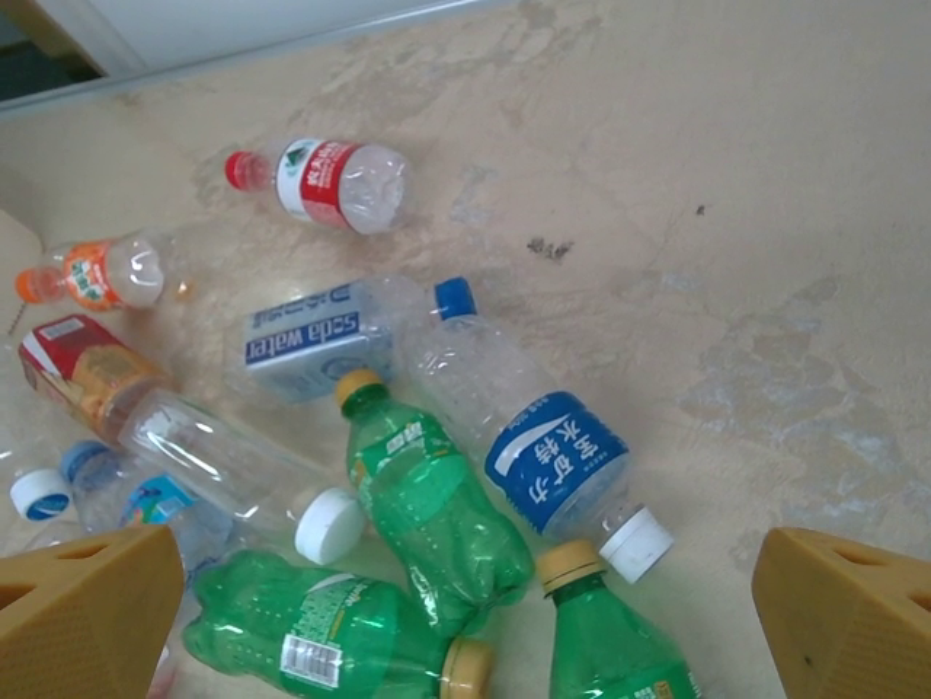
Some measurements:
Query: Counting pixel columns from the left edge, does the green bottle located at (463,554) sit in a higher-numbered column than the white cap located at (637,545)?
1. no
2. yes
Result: 1
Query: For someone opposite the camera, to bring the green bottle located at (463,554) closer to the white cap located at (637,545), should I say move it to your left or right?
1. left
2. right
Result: 1
